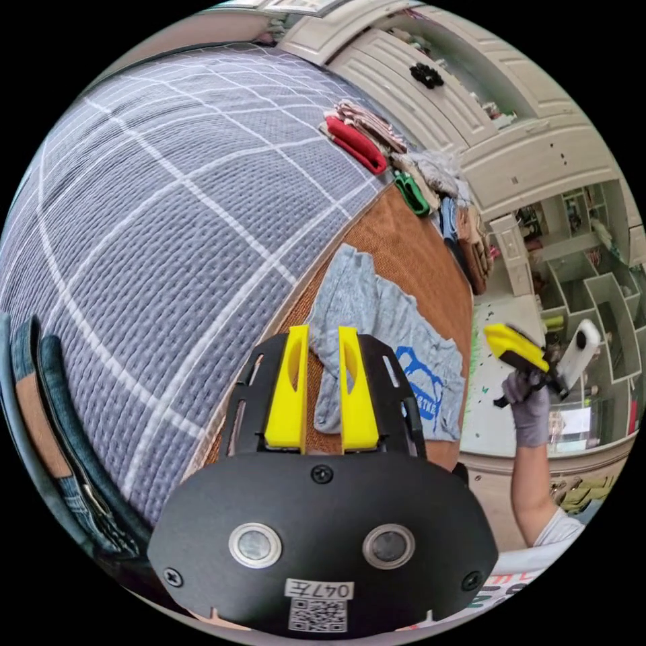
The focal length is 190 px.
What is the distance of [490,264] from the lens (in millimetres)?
1023

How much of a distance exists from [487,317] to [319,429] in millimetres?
3391

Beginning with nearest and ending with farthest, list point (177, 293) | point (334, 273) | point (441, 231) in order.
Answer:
1. point (177, 293)
2. point (334, 273)
3. point (441, 231)

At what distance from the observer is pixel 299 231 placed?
40.3 centimetres

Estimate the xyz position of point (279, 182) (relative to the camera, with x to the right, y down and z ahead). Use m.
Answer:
(-0.116, -0.378, 0.397)

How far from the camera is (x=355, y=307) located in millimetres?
441

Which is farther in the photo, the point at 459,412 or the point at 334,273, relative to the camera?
the point at 459,412

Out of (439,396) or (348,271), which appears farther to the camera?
(439,396)

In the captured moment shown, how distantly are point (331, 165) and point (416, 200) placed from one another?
534mm

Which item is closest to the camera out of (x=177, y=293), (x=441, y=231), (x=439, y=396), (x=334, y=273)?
(x=177, y=293)

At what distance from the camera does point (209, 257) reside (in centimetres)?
28.1

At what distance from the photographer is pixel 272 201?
0.375 m

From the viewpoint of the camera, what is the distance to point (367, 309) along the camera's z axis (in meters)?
0.448

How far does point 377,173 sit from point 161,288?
3.102 ft

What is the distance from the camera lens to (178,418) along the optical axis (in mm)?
212

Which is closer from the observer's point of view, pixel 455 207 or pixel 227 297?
pixel 227 297

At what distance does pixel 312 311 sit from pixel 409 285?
45.0 cm

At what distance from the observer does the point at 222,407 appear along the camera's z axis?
9.95 inches

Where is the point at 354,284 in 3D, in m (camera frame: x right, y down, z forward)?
(0.075, -0.108, 0.456)

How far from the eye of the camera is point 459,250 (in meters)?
1.052

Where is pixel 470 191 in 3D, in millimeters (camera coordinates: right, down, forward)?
(1553, -1465, 1329)

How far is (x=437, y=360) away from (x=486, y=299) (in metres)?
3.085

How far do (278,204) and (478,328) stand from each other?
3355 millimetres
